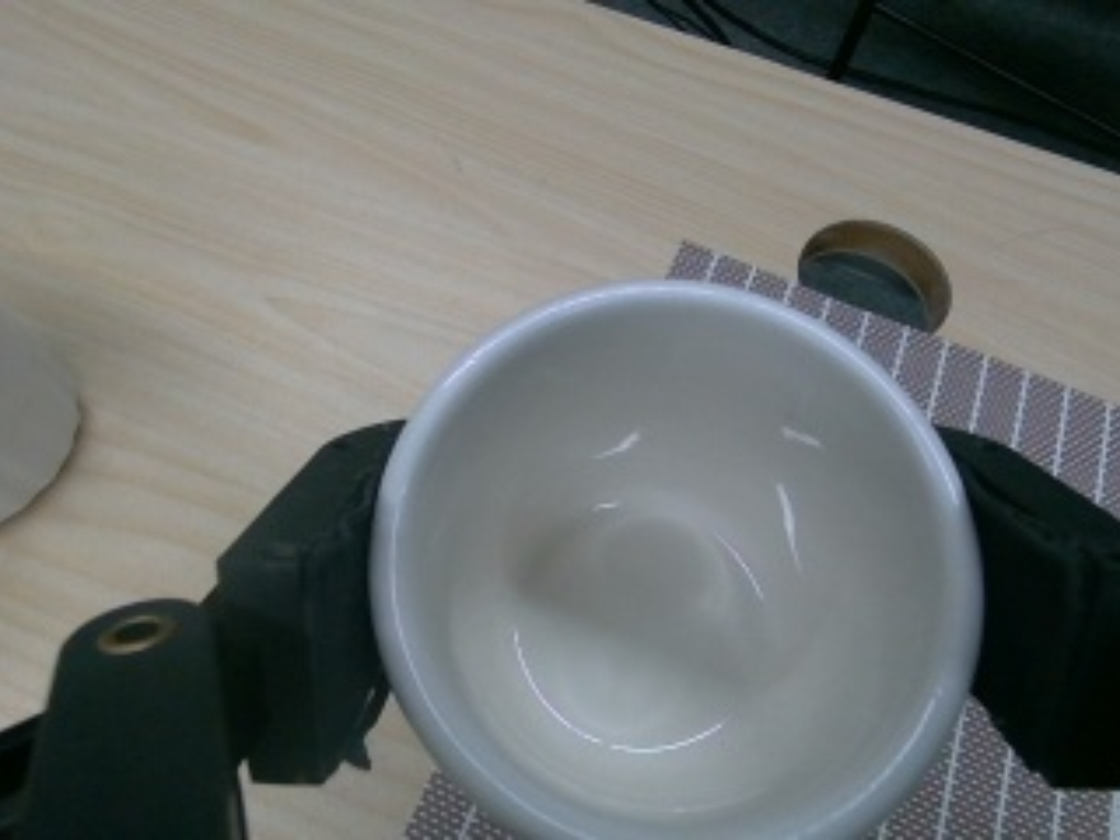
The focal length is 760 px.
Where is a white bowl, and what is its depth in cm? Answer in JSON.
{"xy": [677, 568], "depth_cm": 10.4}
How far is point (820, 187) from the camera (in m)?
0.262
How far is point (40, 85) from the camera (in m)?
0.266
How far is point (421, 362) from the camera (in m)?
0.224
